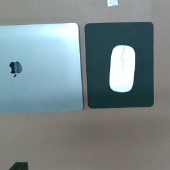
the black mat located at <141, 38> width, estimated ... 16 centimeters.
the black mat located at <141, 38> observed depth ... 59 centimeters.
